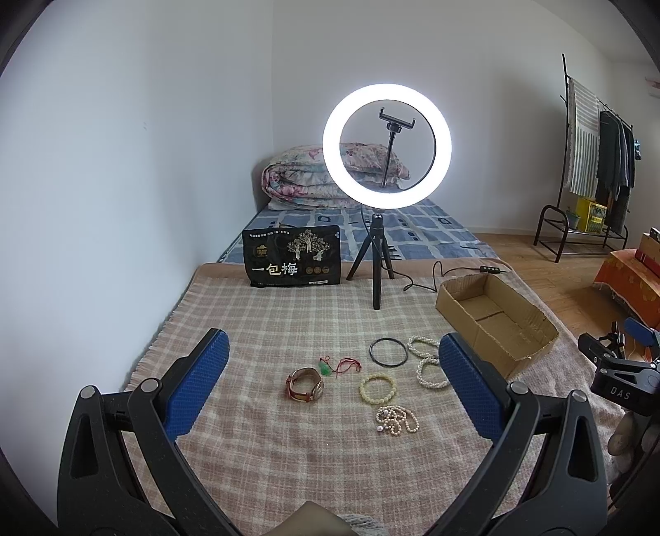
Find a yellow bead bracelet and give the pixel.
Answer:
(377, 388)

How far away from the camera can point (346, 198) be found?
1.27 m

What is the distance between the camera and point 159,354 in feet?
1.27

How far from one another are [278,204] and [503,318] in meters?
1.10

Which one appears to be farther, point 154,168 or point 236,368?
point 154,168

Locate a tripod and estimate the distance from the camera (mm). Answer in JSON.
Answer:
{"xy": [377, 261], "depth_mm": 553}

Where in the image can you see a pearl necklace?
(397, 419)

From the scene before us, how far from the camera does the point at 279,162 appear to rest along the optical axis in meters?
1.13

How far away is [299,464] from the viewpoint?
0.817 feet

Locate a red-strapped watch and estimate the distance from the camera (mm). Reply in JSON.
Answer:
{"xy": [305, 384], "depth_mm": 371}

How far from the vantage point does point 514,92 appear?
1270mm

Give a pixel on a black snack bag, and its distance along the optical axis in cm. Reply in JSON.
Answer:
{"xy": [292, 257], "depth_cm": 60.2}

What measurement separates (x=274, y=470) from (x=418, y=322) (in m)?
0.39

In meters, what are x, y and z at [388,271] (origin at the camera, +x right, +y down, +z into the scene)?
(0.146, 0.027, 0.641)

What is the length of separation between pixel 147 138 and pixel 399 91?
0.53 m

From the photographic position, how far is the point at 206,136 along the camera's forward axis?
2.182ft

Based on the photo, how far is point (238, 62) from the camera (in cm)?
80.1

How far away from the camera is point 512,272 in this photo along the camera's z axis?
24.82 inches

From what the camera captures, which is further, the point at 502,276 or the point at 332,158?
the point at 502,276

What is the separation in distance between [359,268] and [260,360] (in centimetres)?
38.7

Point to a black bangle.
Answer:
(388, 351)

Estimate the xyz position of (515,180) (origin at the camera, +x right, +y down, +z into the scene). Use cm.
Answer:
(151.7, -66.2, 161.6)

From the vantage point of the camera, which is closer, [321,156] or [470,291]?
[470,291]
